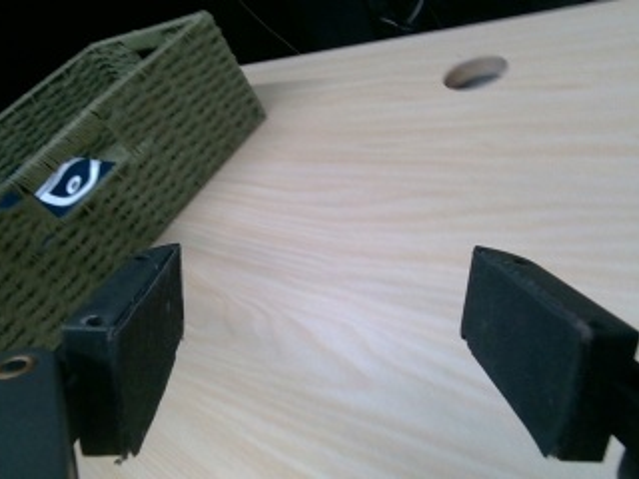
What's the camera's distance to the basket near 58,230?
0.320 metres
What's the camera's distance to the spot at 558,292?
0.078 metres
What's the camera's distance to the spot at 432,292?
0.244 metres
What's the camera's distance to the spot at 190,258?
0.352 metres
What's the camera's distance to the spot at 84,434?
0.066 metres
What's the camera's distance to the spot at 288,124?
0.441 metres
